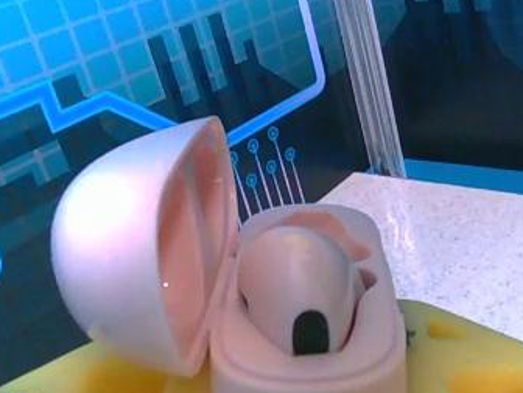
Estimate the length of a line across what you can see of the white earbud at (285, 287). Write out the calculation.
Actual span ≈ 1.4 cm
Edge pixels: (238, 272), (353, 309)
Apparent span = √((353 − 238)² + (309 − 272)²) = 121 px
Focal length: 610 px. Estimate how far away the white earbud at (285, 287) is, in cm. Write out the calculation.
Distance = focal length × actual span / apparent span = 610 × 1.4 / 121 = 7.1 cm
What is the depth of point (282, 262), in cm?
6.6
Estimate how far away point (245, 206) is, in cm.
75.5
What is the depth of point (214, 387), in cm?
6.2
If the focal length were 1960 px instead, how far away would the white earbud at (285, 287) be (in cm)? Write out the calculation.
Distance = focal length × actual span / apparent span = 1960 × 1.4 / 121 = 22.7 cm
